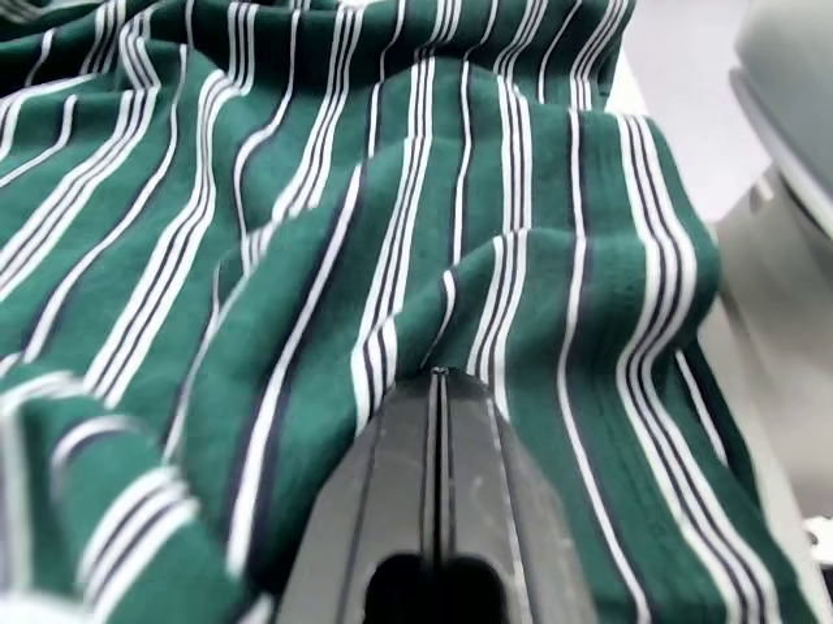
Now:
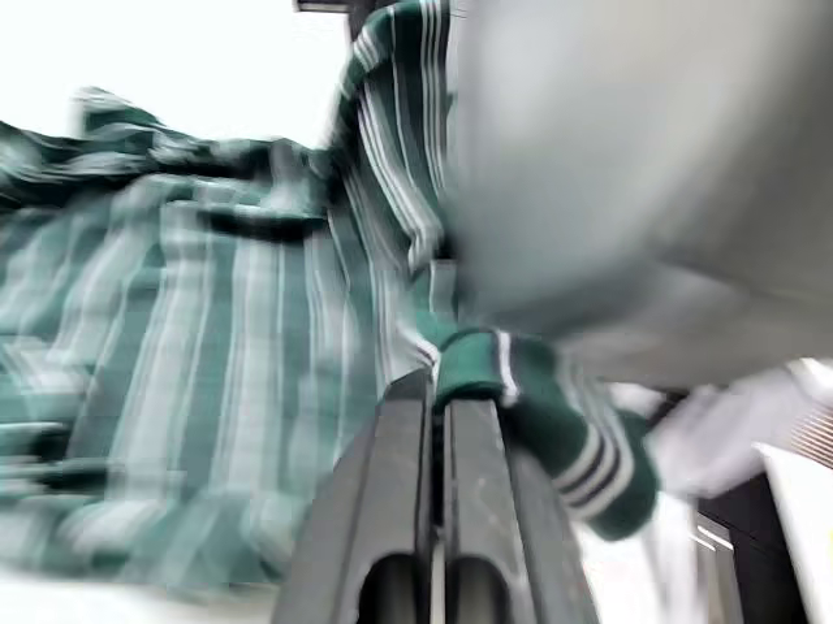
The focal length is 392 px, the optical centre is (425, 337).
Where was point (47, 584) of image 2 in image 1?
out of view
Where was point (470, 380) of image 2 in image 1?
moved
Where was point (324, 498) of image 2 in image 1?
on the gripper
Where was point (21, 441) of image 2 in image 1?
out of view
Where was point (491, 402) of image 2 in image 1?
on the gripper
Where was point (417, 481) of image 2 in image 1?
on the gripper
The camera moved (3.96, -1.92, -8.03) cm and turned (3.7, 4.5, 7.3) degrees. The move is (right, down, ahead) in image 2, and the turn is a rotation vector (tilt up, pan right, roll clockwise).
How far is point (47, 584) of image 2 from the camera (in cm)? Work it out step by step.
Match in image 1: out of view, so can't triangulate
Depth by eye: about 13.8 cm
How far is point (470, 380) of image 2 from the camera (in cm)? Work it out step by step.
Match in image 1: it moved, so can't triangulate
Depth by eye: about 7.6 cm
